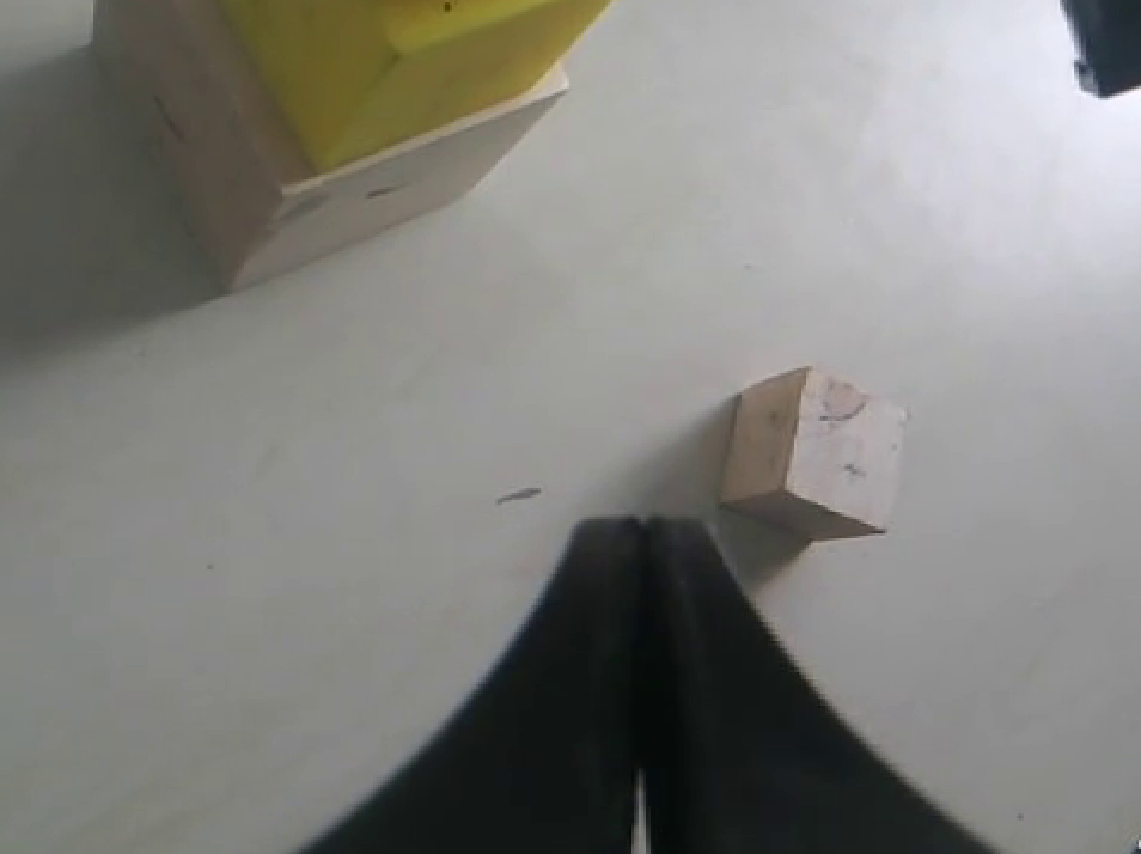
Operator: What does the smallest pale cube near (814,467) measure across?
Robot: Around 52 millimeters.
